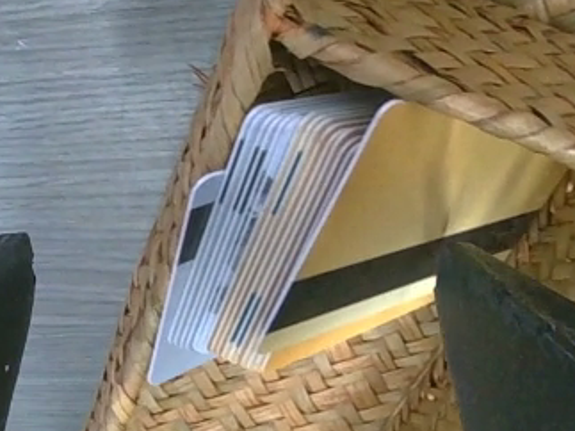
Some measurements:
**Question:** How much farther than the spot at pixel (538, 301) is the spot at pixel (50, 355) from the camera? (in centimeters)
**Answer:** around 13.0 cm

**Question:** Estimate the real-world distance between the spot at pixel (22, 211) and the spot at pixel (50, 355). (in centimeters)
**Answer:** around 5.5 cm

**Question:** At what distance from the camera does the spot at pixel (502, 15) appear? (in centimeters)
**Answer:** around 15.5 cm

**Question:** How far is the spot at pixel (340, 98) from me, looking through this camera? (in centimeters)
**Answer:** around 12.0 cm

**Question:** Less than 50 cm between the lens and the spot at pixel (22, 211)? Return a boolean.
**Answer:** true

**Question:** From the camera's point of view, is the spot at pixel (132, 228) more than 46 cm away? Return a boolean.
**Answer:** false

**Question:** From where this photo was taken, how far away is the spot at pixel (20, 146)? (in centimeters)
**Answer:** around 19.5 cm

